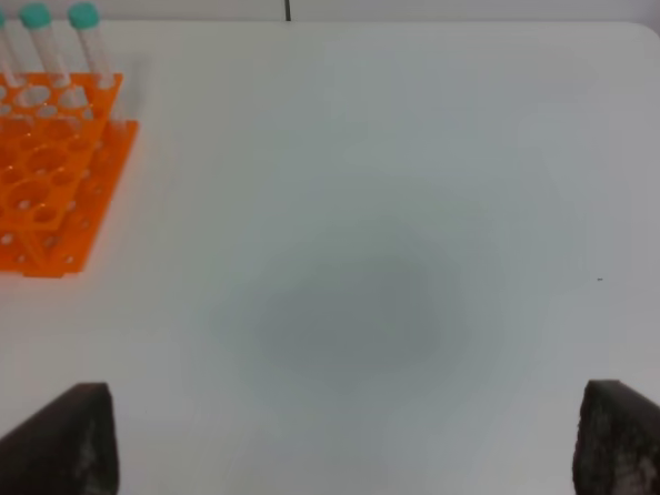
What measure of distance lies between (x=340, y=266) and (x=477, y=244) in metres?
0.102

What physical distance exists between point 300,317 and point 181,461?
0.119 m

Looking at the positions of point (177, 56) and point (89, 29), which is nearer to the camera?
point (89, 29)

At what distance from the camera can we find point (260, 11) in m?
0.702

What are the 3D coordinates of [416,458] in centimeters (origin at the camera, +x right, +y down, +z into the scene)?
(4.9, 12.1, 38.7)

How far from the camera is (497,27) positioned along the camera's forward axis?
0.691 metres

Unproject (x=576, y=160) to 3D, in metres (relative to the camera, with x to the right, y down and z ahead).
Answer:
(0.200, -0.071, 0.555)

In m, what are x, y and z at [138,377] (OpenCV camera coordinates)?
(-0.120, 0.082, 0.424)

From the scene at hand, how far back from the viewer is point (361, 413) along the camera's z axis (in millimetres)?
406

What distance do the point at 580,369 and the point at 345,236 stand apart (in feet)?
0.604

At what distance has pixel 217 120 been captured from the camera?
23.39 inches

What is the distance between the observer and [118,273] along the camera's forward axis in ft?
1.575

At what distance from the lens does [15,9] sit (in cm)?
72.9

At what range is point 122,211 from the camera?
1.709 feet

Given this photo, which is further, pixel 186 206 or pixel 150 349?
pixel 186 206

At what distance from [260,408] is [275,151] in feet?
0.782

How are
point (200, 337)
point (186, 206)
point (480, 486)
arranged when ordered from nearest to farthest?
point (480, 486)
point (200, 337)
point (186, 206)

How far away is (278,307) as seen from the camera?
0.459 m

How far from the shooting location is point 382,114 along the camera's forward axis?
0.598 m

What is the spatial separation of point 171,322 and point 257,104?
242mm

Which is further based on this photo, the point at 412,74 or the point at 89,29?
the point at 412,74

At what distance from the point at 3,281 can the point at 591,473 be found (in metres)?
0.453

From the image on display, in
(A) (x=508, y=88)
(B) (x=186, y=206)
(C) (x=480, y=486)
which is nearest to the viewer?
(C) (x=480, y=486)
